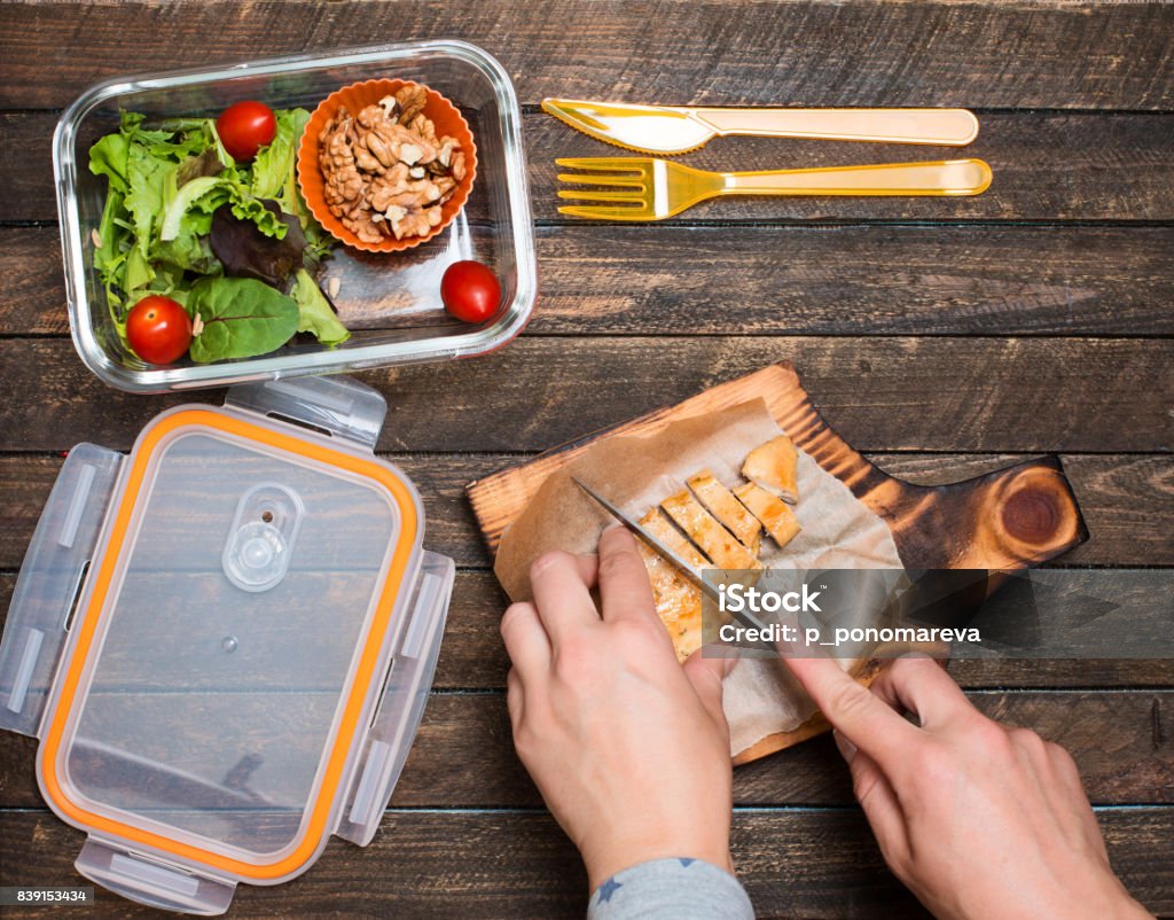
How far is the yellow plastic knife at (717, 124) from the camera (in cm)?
76.6
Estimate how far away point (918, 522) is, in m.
0.757
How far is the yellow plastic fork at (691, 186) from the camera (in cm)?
76.4
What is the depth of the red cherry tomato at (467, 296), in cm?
73.7
